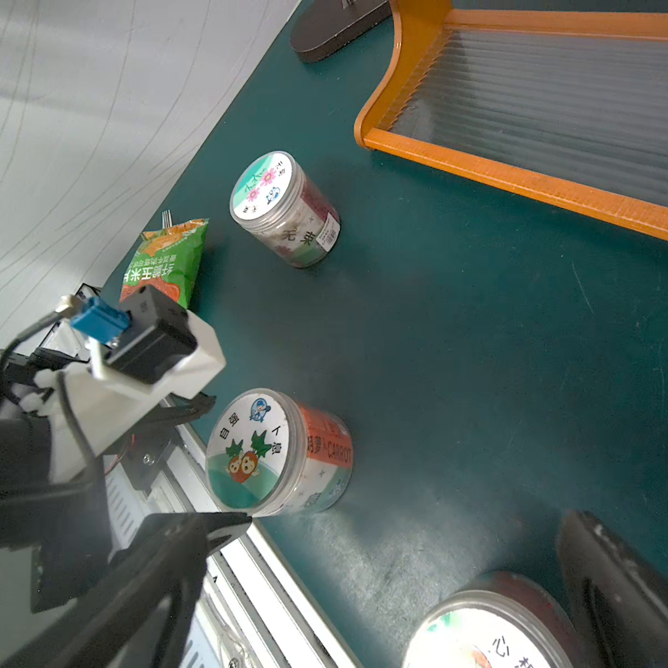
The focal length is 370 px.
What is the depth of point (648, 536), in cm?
23.2
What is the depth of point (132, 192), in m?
0.634
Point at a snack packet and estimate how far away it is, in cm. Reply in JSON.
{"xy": [165, 263], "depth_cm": 49.2}
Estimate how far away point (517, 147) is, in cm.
37.6
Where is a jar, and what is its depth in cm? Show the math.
Pixel: (280, 207)
Endpoints: (258, 239), (314, 184)
Size in the image = √((314 − 258)² + (239 − 184)²) = 78 px
True size ≈ 7.8 cm
Depth = focal length × true size ÷ size in the image = 370 × 7.8 ÷ 78 = 37.0 cm
